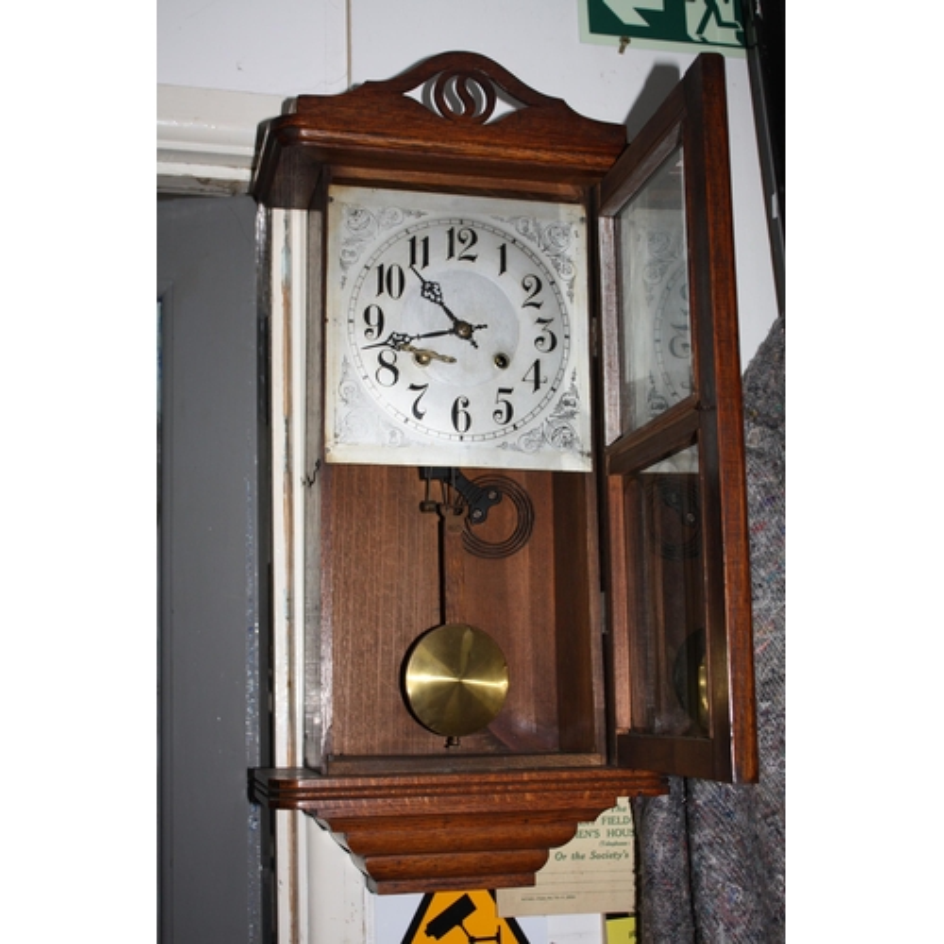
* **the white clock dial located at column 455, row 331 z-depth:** 1.55 meters
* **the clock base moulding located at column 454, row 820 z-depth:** 1.45 meters
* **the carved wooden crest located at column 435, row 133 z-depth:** 1.50 meters
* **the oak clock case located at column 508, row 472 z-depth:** 1.63 meters
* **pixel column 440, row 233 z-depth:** 1.56 meters
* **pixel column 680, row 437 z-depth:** 1.38 meters
